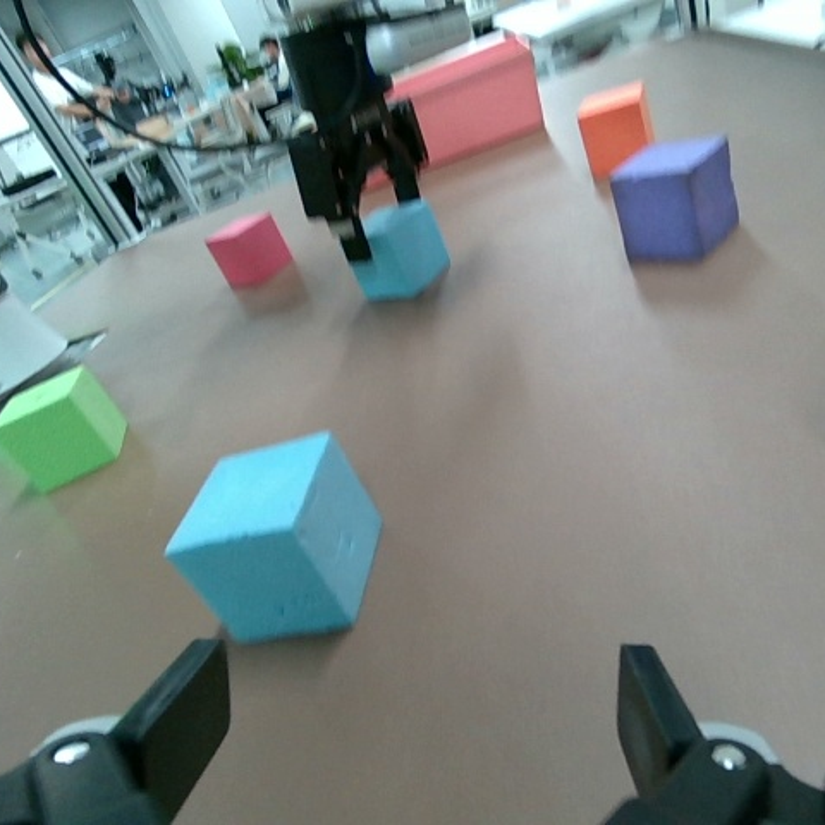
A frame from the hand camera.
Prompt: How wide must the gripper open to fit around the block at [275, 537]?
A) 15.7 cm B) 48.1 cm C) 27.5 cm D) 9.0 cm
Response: D

